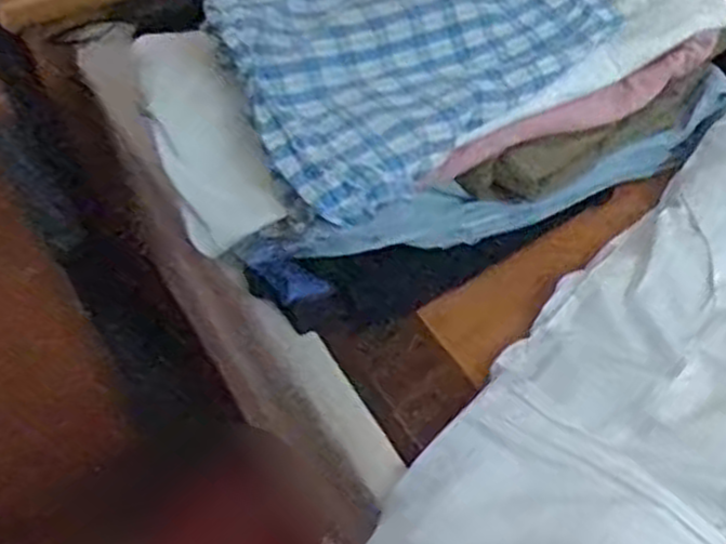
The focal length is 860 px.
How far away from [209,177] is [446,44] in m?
0.179

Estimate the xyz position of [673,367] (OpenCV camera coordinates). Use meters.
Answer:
(0.193, 0.060, 0.511)

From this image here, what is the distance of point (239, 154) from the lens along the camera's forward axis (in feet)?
1.734

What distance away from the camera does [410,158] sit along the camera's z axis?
1.703 ft

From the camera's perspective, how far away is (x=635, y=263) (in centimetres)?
57.0

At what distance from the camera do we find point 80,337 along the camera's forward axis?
76.8 cm

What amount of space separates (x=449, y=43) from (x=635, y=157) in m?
0.166

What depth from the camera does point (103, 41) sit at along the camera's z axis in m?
0.828

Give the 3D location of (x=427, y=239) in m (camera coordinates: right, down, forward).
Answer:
(0.047, -0.023, 0.589)

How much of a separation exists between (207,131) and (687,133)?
0.351 meters

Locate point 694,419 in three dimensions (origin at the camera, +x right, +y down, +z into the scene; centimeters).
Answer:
(19.5, 8.8, 48.5)

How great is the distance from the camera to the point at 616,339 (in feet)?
1.743

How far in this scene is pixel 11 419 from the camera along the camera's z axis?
0.785 m

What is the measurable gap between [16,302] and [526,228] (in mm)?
397

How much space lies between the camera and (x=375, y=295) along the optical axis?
0.583m

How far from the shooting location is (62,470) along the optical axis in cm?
80.0
